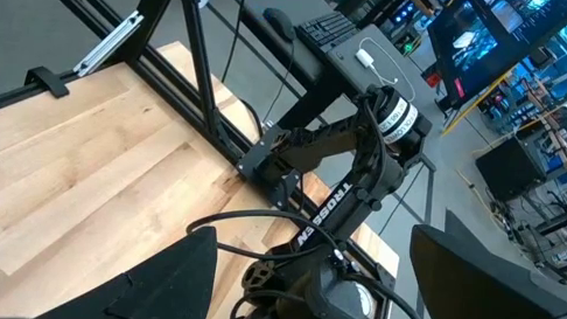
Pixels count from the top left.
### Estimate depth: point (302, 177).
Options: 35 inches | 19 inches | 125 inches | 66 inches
35 inches

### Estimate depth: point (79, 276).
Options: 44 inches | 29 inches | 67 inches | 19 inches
19 inches

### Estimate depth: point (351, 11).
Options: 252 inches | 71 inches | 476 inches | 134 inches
134 inches

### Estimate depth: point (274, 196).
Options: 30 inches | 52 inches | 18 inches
30 inches

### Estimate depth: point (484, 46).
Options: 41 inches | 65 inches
41 inches

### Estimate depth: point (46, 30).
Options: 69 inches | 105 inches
69 inches

